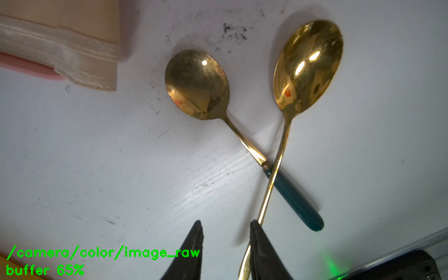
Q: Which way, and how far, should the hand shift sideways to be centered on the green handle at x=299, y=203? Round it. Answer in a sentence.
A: For the fingers to line up with the green handle at x=299, y=203, the hand should shift 7 centimeters to the right.
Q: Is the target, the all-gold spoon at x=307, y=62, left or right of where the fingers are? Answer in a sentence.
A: Relative to the end effector, the all-gold spoon at x=307, y=62 falls on the right.
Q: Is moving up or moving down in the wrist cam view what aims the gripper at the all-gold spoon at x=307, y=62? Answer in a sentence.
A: To line up on the all-gold spoon at x=307, y=62, the camera view shows the gripper should go up.
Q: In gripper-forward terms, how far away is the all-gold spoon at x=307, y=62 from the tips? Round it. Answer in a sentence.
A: The gripper's remaining advance to be level with the all-gold spoon at x=307, y=62 is 5 centimeters.
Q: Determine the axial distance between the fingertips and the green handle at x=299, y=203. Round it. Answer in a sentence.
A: Only counting the approach direction, the green handle at x=299, y=203 is forward of the fingertip plane by 4 centimeters.
